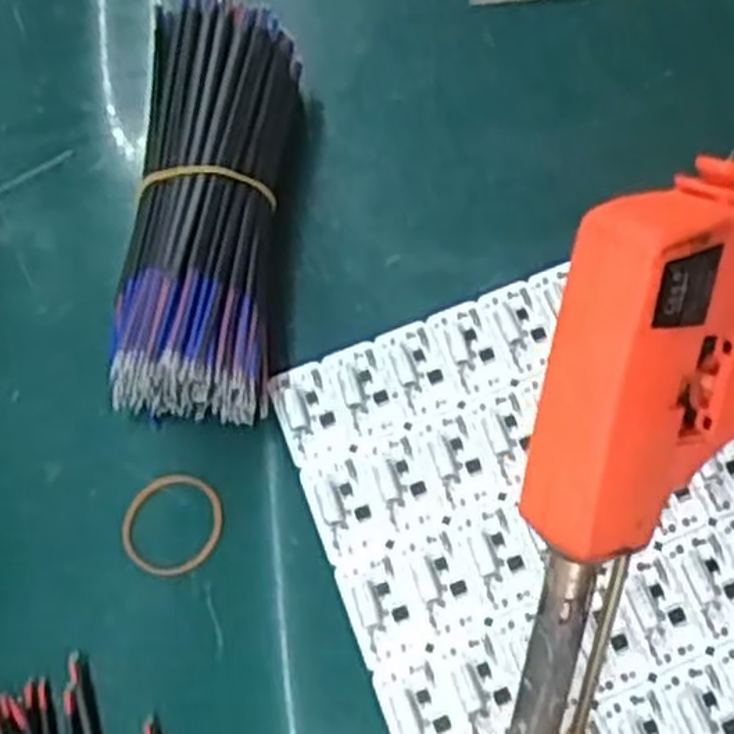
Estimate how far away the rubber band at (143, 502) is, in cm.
32.5
